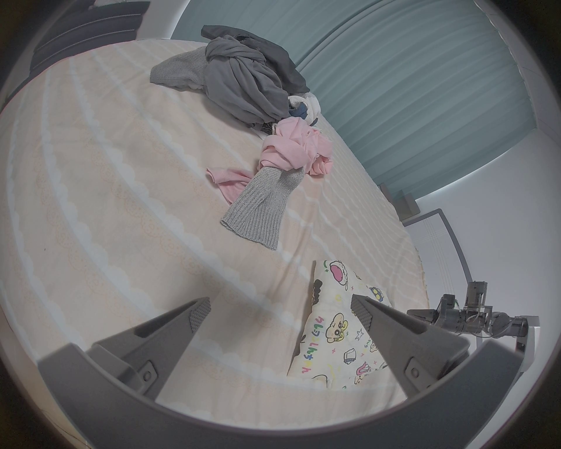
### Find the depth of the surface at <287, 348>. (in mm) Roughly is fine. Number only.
167

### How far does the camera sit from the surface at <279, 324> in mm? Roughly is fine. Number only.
176

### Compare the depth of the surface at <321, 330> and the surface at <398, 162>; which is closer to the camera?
surface at <321, 330>

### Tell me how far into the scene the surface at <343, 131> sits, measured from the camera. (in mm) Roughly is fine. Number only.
1181

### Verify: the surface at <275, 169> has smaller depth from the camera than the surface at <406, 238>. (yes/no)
yes

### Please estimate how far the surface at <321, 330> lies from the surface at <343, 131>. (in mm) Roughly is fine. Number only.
1500

